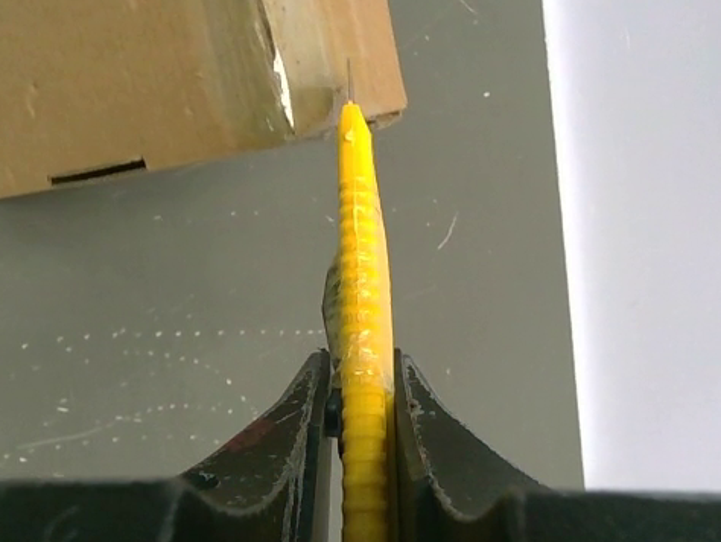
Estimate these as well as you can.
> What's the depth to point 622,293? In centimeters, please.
Roughly 64.8 centimeters.
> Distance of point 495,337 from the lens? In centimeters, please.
The camera is 56.9 centimeters from point 495,337.
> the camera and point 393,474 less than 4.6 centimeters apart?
No
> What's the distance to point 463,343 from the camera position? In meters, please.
It's about 0.533 meters away.
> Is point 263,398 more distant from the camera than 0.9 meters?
No
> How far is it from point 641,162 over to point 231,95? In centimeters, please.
My estimate is 55.5 centimeters.
